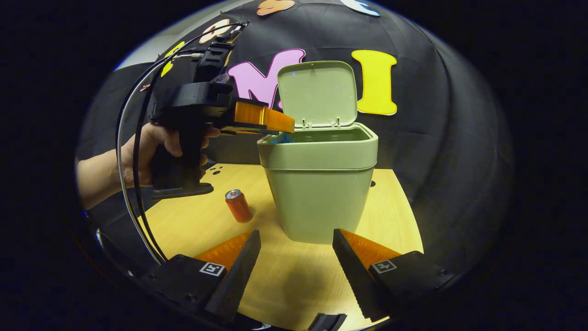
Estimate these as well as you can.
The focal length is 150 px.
Operator: Along the viewing direction, how far away is the counter at pixel <294, 276>? Use inches. Return JSON.
Robot: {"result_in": 10.0}
Operator: How much is the distance from the counter at pixel <294, 276> to the bin at pixel <322, 183>? Use inches. Return JSON.
Robot: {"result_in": 10.0}
Operator: Estimate the distance from the camera to the bin at pixel <322, 183>. Use inches. Return JSON.
Robot: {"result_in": 9.3}
Operator: How far off is the pop can at pixel <238, 205> from whoever took this picture? Use inches. Return JSON.
Robot: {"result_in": 16.1}
Operator: Assess if the surface at <329, 64> is at a larger distance from the camera than the surface at <229, 219>. Return JSON.
Robot: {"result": false}
Operator: Can you tell how much farther the camera is from the surface at <358, 231> than from the surface at <311, 263>? Use inches. Return JSON.
Robot: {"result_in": 2.9}
Operator: At what distance from the camera does the surface at <319, 102> appear? Use inches. Return JSON.
Robot: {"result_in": 13.1}
Operator: Camera-to-surface at <286, 78> range? Use inches. Return JSON.
Robot: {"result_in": 12.2}
